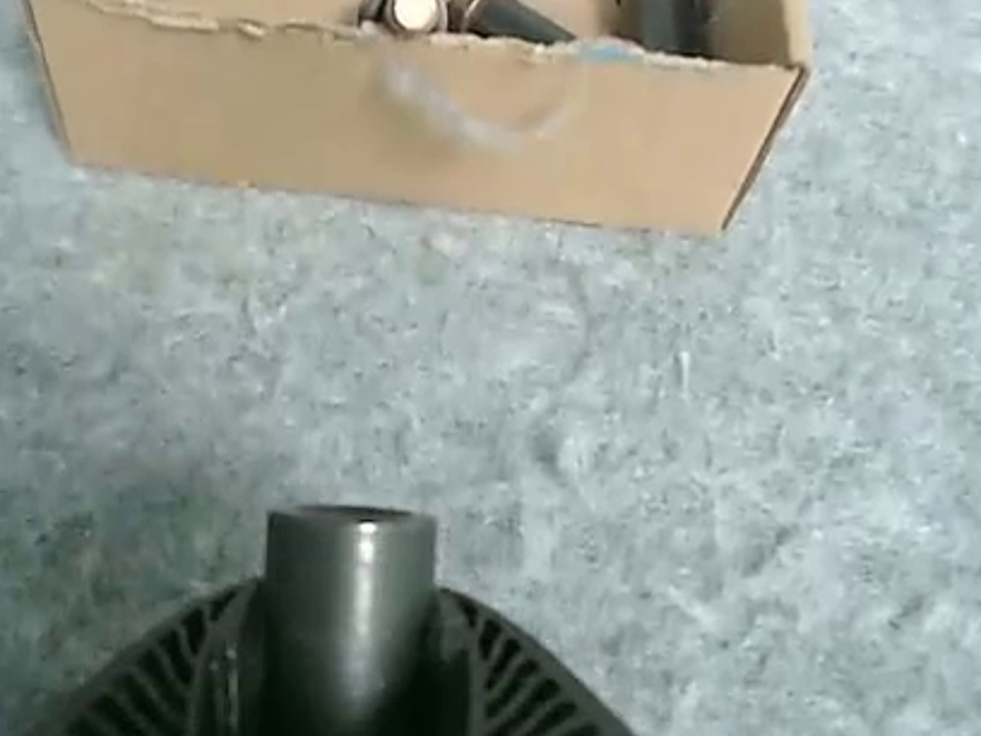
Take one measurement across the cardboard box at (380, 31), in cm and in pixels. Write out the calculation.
Physical span ≈ 15.0 cm
Edges: (32, 31), (806, 31)
Apparent span = 806 - 32 = 774 px
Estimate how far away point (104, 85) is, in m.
0.22
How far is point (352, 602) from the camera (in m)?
0.12
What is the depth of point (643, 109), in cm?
21.5
